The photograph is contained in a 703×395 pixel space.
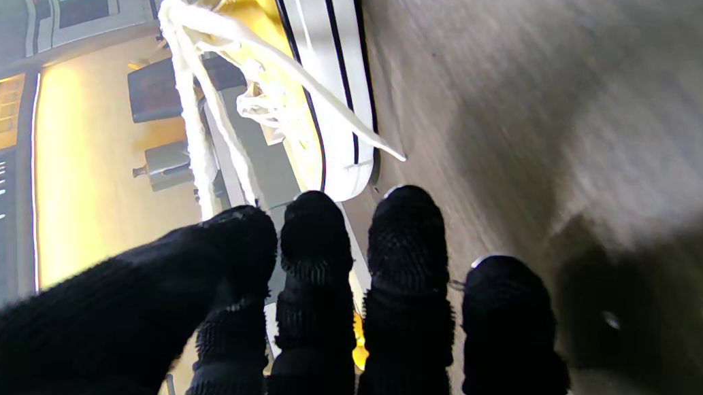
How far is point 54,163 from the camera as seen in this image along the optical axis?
0.659 metres

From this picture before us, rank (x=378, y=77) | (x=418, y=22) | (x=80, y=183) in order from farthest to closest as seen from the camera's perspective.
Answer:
(x=80, y=183)
(x=378, y=77)
(x=418, y=22)

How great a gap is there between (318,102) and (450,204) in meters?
0.081

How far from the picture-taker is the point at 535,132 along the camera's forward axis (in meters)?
0.096

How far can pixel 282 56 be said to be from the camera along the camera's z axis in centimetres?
16.7

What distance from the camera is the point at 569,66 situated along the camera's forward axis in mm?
79

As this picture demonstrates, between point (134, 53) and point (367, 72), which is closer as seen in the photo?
point (367, 72)

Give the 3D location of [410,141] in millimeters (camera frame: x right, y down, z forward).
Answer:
(28, -27, 181)

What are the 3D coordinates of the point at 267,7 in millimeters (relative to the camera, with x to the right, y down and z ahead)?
(-37, -83, 162)

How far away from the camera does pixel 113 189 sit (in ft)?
2.108

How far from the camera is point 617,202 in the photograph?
81mm

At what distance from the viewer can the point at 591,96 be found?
0.076m

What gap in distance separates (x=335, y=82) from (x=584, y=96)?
0.433 feet

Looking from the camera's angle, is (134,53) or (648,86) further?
(134,53)

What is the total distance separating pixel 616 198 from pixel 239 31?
153 mm

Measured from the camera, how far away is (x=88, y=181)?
0.647 metres
